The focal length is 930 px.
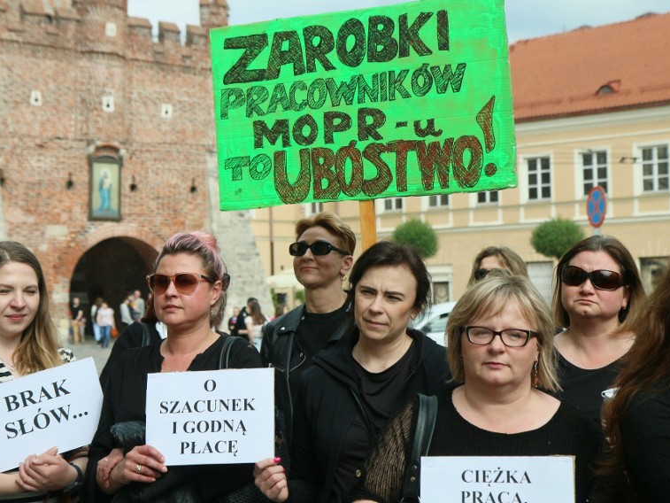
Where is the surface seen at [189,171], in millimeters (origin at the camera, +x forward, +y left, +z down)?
(30196, 4707, -2597)

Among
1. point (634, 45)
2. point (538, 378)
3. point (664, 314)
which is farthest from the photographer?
point (634, 45)

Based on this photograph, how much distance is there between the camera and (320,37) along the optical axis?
16.9ft

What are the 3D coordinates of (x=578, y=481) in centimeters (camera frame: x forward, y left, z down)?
(283, -73, 69)

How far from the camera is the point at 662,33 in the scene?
33.9 m

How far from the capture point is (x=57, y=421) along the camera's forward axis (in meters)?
3.72

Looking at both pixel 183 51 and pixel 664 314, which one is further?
pixel 183 51

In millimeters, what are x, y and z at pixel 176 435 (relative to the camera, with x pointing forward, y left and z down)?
(3425, 583, 676)

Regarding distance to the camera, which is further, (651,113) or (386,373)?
(651,113)

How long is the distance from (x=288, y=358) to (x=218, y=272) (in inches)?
37.8

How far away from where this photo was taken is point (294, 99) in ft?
17.0

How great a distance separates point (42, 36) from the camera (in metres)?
27.6

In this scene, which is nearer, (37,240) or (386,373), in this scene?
(386,373)

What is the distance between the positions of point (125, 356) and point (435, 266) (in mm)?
32395

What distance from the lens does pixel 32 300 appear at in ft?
12.5

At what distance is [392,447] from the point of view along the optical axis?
2.92 metres

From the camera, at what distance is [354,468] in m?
3.37

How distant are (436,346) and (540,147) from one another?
101 ft

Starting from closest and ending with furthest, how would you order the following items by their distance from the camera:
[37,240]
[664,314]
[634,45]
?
[664,314] < [37,240] < [634,45]

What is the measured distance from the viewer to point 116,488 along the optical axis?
3.43 metres

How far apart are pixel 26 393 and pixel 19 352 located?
8.8 inches

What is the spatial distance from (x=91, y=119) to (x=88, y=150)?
0.96 m

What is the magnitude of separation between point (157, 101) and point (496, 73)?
26.0 meters
